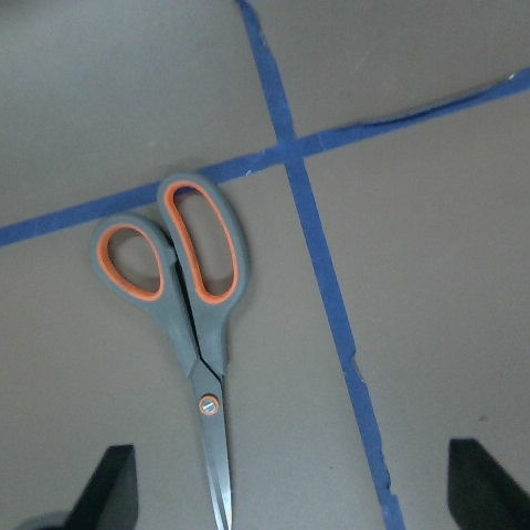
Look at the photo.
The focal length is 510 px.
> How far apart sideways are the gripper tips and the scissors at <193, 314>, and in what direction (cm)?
left: 4.2 centimetres
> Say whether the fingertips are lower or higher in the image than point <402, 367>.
lower
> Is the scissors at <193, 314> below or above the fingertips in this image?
above
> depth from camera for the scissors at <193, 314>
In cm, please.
26.1 centimetres
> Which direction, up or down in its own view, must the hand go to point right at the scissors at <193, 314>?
up
